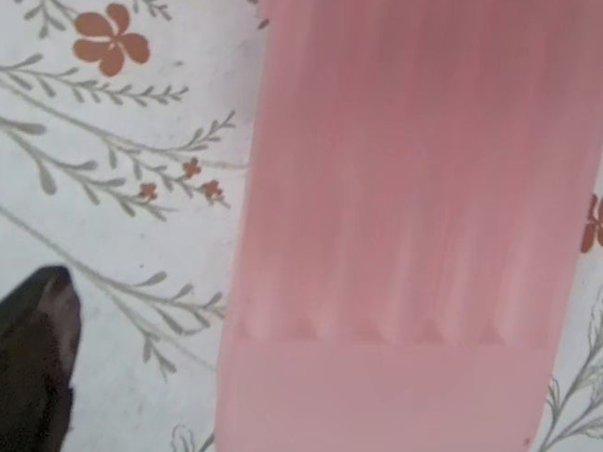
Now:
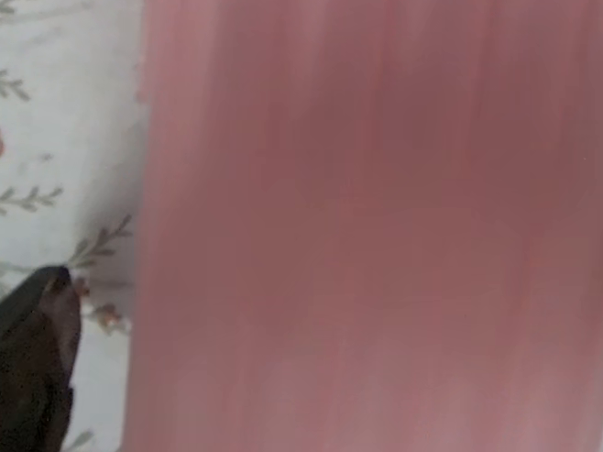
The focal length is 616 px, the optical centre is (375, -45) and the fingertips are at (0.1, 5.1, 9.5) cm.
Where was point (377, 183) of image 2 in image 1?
[413, 93]
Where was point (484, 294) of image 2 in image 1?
[486, 184]
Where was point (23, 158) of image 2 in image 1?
[162, 63]
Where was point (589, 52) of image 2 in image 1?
[564, 0]
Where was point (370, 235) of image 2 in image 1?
[407, 132]
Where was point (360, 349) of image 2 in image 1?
[397, 223]
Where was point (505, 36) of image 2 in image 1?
out of view
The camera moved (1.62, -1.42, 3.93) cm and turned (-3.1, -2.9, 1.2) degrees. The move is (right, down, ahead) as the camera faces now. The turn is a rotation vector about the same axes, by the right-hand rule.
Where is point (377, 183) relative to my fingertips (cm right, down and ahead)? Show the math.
In image 1: (413, 93)
Lens distortion: small
Corrected for the turn = (413, 93) rotated by (3.1, 2.9, -1.2) degrees = (446, 58)
Shift in y = 58 − 183 = -125 px
Pixels from centre = 58 − (-45) = 103 px
Depth = (focal length × move down − pixels from centre × move ahead) / shift = (616 × (-1.42) − 103 × 3.93) / (-125) = (-874.72 − 404.79) / (-125) = -1279.51 / (-125) = 10.2 cm
Right of the camera ≈ 0.0 cm
Down from the camera ≈ 3.5 cm
From the fingertips = (right, down, depth) − fingertips = (0.0, 3.5, 10.2) − (0.1, 5.1, 9.5) = (-0.1, -1.6, 0.7) cm
Between the fingers? maybe
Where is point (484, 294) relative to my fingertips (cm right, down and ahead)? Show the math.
In image 1: (486, 184)
Lens distortion: small
Corrected for the turn = (486, 184) rotated by (3.1, 2.9, -1.2) degrees = (521, 146)
Shift in y = 146 − 294 = -148 px
Pixels from centre = 146 − (-45) = 191 px
Depth = (focal length × move down − pixels from centre × move ahead) / shift = (616 × (-1.42) − 191 × 3.93) / (-148) = (-874.72 − 750.63) / (-148) = -1625.35 / (-148) = 11.0 cm
Right of the camera ≈ 1.9 cm
Down from the camera ≈ 5.7 cm
From the fingertips = (right, down, depth) − fingertips = (1.9, 5.7, 11.0) − (0.1, 5.1, 9.5) = (1.8, 0.6, 1.5) cm
Between the fingers? maybe
